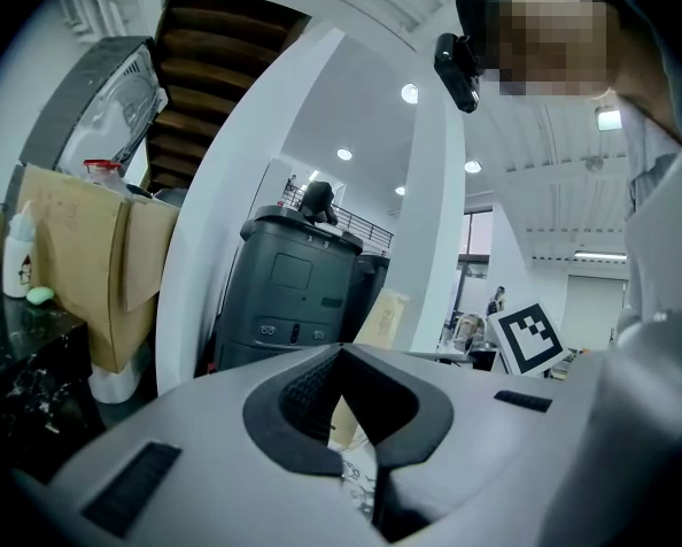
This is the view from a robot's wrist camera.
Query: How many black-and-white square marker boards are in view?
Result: There is one black-and-white square marker board.
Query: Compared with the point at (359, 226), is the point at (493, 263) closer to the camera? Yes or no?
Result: yes
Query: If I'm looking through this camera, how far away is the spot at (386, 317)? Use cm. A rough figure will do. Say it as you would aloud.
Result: twenty-two centimetres
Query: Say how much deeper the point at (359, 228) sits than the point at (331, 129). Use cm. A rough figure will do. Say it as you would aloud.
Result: two hundred ninety-two centimetres
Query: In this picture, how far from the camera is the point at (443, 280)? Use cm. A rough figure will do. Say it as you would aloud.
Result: sixty-eight centimetres
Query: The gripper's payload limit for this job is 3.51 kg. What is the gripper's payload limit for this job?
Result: The payload limit is 3.51 kg.
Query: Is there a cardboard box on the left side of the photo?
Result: Yes, there is.
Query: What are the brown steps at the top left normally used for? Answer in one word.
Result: Climbing
